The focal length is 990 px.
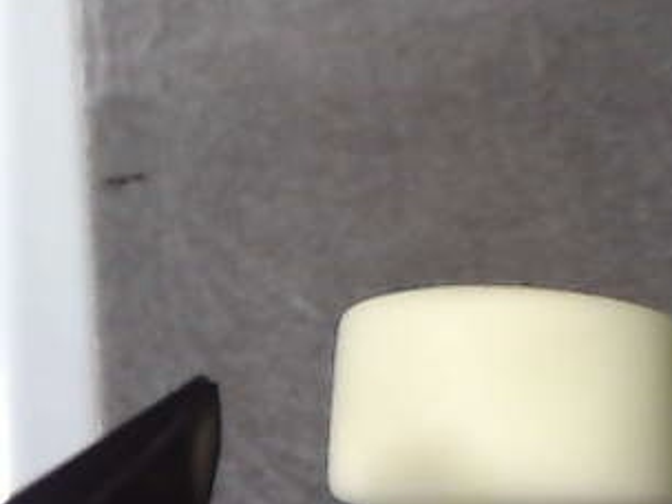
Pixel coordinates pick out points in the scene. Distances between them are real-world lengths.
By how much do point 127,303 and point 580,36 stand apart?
112mm

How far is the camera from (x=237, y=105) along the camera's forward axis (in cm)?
22.4

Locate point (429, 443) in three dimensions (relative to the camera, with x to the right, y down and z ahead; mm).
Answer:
(15, 31, 162)

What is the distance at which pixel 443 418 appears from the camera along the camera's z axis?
0.530 feet

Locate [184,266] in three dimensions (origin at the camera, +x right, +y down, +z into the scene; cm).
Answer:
(-3.1, 0.3, 21.6)

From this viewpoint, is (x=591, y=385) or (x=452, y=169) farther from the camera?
(x=452, y=169)

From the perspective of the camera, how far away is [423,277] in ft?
0.672

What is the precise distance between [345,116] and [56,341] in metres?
0.075

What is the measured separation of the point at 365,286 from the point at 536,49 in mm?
64

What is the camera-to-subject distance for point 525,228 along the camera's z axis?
0.203m

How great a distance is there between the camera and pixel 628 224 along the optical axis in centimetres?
19.9

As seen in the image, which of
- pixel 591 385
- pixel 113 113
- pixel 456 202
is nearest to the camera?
pixel 591 385

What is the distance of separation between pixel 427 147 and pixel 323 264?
0.033 meters

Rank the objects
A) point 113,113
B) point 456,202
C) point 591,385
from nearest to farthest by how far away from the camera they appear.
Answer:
point 591,385, point 456,202, point 113,113

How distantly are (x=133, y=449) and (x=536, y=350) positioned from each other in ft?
0.246

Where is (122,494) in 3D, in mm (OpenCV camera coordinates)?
(-20, 22, 100)

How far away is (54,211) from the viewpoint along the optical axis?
0.225 meters

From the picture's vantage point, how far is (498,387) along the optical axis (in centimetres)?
16.0

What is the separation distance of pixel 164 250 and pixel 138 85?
0.040 meters

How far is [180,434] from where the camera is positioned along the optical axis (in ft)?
0.364

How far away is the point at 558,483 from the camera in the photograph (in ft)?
0.510
